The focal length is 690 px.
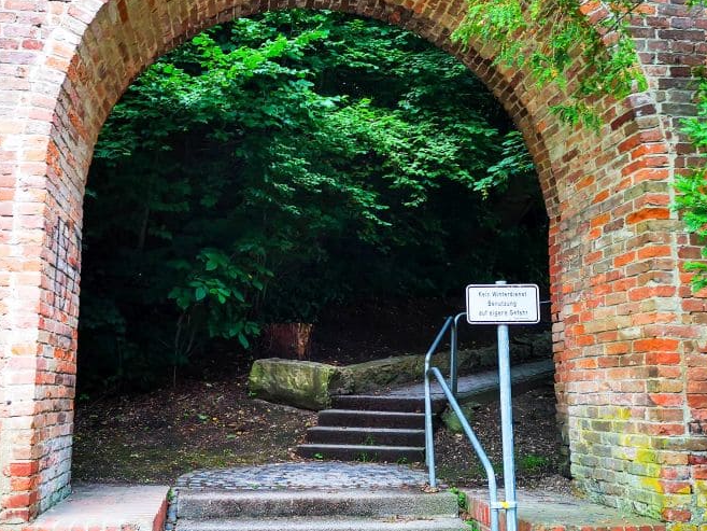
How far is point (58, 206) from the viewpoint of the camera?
429cm

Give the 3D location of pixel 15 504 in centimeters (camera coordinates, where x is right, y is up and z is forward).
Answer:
(-190, -134, 371)

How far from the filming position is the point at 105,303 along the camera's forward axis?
28.8ft

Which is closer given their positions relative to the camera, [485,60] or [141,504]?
[141,504]

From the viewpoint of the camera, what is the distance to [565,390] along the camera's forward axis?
5889mm

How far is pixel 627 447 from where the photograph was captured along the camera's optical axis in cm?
482

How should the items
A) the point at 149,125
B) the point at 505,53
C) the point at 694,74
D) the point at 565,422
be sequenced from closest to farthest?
the point at 505,53
the point at 694,74
the point at 565,422
the point at 149,125

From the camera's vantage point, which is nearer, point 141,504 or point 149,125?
point 141,504

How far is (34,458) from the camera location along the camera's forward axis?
3818 mm

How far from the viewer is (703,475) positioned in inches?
176

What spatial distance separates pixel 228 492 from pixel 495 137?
6.64 m

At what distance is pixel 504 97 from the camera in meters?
5.71

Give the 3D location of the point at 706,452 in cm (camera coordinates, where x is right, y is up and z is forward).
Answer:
(217, -116, 448)

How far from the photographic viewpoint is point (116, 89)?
508 cm

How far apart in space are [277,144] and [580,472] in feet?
16.9

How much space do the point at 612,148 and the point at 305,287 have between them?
7.18m

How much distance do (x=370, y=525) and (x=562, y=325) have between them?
2.19 m

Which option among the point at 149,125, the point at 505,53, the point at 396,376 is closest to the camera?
the point at 505,53

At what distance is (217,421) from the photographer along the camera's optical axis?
8523mm

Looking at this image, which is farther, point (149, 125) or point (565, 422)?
point (149, 125)

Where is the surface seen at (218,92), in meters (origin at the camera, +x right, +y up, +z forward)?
(-1.55, 2.00, 7.79)

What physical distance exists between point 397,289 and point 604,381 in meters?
8.16

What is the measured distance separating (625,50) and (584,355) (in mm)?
2360
